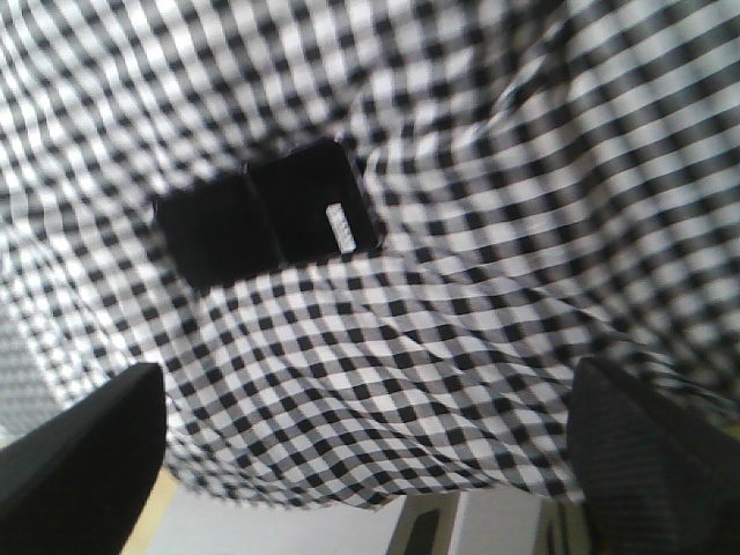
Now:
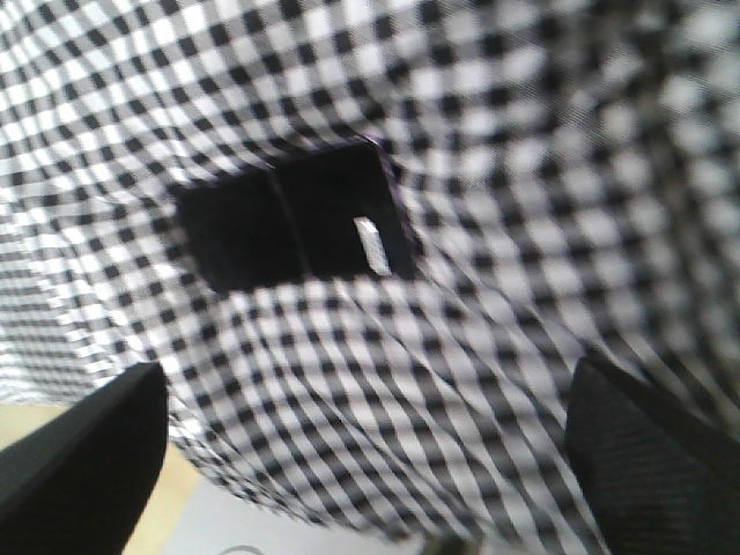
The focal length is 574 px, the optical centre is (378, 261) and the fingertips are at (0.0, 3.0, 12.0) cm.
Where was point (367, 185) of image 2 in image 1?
[334, 175]
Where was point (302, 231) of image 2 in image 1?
[276, 224]
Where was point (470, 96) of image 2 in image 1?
[418, 93]
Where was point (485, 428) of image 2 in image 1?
[448, 377]
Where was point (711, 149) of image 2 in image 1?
[610, 133]
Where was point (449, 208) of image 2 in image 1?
[405, 187]
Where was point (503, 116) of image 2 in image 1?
[445, 108]
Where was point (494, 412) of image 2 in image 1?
[455, 361]
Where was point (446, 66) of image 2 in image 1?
[398, 68]
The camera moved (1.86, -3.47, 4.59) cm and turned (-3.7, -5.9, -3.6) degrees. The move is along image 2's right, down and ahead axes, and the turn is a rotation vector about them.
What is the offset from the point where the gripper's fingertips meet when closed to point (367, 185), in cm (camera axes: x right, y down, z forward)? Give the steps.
Same point in image 1: (334, 175)
Lens distortion: small
With the camera's turn undone = (334, 175) rotated by (3.7, 5.9, 3.6) degrees = (400, 136)
Disparity in y = 136 - 185 = -49 px
Pixels from centre = 136 - 261 = -125 px
Depth = (focal length × move down - pixels from centre × move ahead) / disparity = (574 × (-3.47) - (-125) × 4.59) / (-49) = (-1991.78 - (-573.75)) / (-49) = -1418.03 / (-49) = 28.9 cm
Right of the camera = (x - centre x) × depth / focal length = (367 - 378) × 28.9 / 574 = -0.6 cm
Down from the camera = (y - centre y) × depth / focal length = (185 - 261) × 28.9 / 574 = -3.8 cm
From the fingertips = (right, down, depth) - fingertips = (-0.6, -3.8, 28.9) - (0.0, 3.0, 12.0) = (-0.6, -6.8, 16.9) cm
Between the fingers? no
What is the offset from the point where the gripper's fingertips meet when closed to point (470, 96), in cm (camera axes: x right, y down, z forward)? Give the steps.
Same point in image 1: (418, 93)
Lens distortion: small
With the camera's turn undone = (418, 93) rotated by (3.7, 5.9, 3.6) degrees = (492, 54)
Disparity in y = 54 - 96 = -42 px
Pixels from centre = 54 - 261 = -207 px
Depth = (focal length × move down - pixels from centre × move ahead) / disparity = (574 × (-3.47) - (-207) × 4.59) / (-42) = (-1991.78 - (-950.13)) / (-42) = -1041.65 / (-42) = 24.8 cm
Right of the camera = (x - centre x) × depth / focal length = (470 - 378) × 24.8 / 574 = 4.0 cm
Down from the camera = (y - centre y) × depth / focal length = (96 - 261) × 24.8 / 574 = -7.1 cm
From the fingertips = (right, down, depth) - fingertips = (4.0, -7.1, 24.8) - (0.0, 3.0, 12.0) = (4.0, -10.1, 12.8) cm
Between the fingers? no
